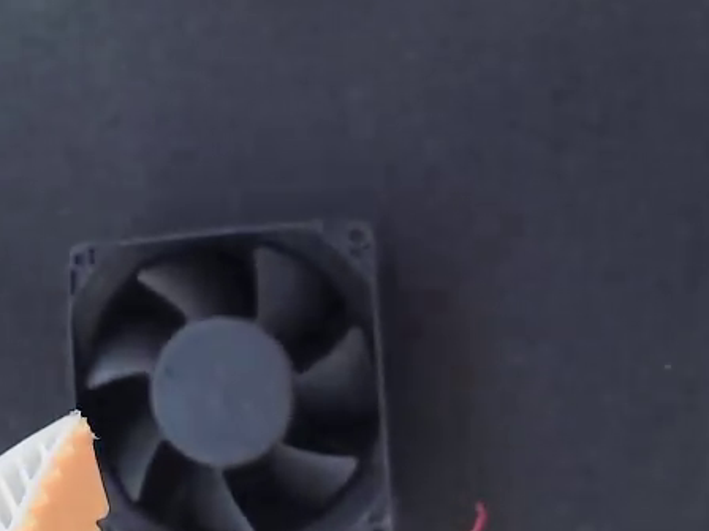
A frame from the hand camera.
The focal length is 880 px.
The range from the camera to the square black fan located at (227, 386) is 23.9cm.
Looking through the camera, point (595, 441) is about 25.4cm away.
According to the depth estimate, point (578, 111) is 27.0cm from the camera.
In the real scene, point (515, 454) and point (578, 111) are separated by 11.1cm, point to point.
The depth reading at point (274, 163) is 27.7cm.
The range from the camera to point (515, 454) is 25.6cm.
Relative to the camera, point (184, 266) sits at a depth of 24.6cm.
